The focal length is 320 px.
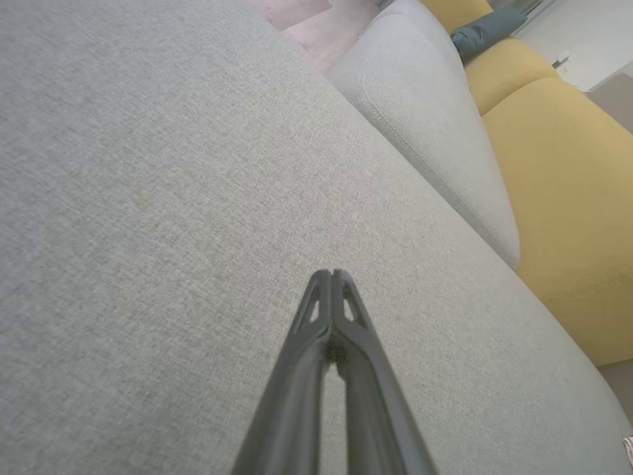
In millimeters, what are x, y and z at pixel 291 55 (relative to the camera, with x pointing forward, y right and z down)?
(347, -26, -192)

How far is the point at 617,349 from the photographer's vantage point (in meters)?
0.664

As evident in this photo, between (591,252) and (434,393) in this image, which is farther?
(591,252)

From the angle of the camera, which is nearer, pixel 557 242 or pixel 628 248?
pixel 628 248

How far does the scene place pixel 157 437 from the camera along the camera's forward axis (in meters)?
0.114

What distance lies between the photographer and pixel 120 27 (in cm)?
20.4

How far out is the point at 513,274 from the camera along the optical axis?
453 millimetres

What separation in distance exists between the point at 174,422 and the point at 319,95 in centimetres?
30.5

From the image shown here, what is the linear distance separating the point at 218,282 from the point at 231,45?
21.6cm

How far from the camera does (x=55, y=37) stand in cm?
17.0

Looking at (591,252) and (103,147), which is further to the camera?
(591,252)

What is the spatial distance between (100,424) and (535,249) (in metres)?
0.876

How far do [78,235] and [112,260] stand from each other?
0.015 m

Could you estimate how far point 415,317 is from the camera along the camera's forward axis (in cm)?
22.8

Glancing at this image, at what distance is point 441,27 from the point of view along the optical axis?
6.757 ft

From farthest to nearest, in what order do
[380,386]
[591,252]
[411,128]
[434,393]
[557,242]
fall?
[557,242] → [591,252] → [411,128] → [434,393] → [380,386]

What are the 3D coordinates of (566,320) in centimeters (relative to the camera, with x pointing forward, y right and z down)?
(65.4, 54.0, 17.9)

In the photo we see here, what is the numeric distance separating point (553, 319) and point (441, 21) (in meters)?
2.468

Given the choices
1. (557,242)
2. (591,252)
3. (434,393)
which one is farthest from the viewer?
(557,242)

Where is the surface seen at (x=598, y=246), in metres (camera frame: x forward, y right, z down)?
(0.628, 0.585, 0.018)

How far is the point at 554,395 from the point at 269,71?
423mm

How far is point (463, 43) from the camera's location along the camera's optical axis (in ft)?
6.608

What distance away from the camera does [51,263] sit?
0.119 meters
